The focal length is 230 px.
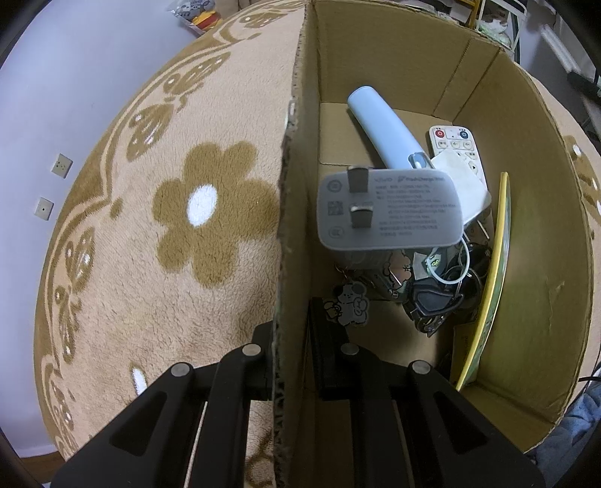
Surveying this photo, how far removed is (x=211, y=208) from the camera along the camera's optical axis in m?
0.171

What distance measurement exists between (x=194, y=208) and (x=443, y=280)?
183 mm

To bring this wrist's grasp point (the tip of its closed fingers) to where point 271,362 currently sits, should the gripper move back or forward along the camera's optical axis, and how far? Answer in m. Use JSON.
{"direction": "back", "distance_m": 0.056}

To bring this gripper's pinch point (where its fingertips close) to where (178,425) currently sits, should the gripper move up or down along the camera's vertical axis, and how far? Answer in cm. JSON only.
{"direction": "down", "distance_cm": 1.7}

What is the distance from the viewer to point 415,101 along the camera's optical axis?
156 mm

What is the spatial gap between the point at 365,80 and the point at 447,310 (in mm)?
175

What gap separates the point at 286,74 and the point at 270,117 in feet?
0.226

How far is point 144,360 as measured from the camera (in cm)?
15.2

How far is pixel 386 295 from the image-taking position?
13.1 centimetres

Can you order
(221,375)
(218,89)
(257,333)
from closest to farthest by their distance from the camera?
1. (221,375)
2. (257,333)
3. (218,89)

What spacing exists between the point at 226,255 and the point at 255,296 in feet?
0.120

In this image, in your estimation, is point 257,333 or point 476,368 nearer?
point 257,333

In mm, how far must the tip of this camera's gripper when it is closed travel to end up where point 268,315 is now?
30

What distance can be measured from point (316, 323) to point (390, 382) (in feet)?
0.128

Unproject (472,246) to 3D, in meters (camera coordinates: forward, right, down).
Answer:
(0.104, 0.098, 0.001)

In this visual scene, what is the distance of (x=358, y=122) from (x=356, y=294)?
5.39 inches

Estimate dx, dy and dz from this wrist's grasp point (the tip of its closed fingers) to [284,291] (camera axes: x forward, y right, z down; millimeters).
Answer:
(-71, -3, -23)

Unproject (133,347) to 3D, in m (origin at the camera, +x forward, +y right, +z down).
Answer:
(0.156, -0.149, 0.093)

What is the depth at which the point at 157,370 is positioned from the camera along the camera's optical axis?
0.150 meters

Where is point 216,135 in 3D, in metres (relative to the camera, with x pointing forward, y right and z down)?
(0.188, -0.076, -0.101)

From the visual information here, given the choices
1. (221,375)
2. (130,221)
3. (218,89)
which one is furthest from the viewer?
(218,89)

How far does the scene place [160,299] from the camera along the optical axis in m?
0.162

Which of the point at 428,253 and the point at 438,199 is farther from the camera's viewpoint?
the point at 428,253

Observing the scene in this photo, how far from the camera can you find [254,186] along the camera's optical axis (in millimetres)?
170

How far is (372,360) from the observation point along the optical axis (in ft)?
0.234

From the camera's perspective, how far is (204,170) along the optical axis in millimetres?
181

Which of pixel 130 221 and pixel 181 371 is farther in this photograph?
pixel 130 221
